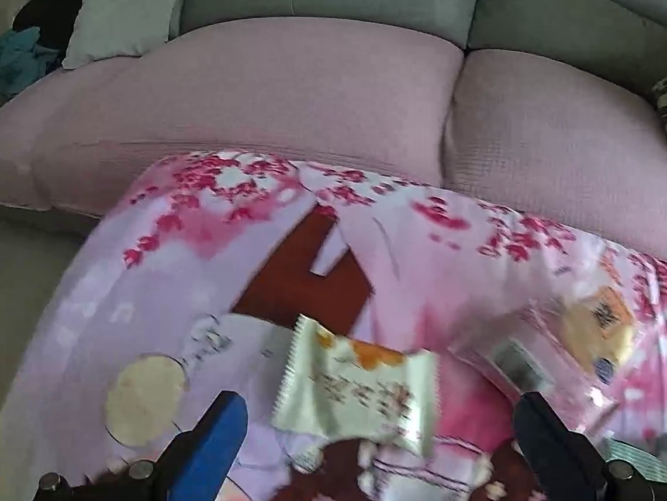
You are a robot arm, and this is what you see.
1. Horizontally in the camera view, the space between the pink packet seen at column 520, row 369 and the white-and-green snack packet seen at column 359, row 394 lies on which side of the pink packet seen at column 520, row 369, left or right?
left
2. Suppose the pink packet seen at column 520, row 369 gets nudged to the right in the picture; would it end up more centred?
no
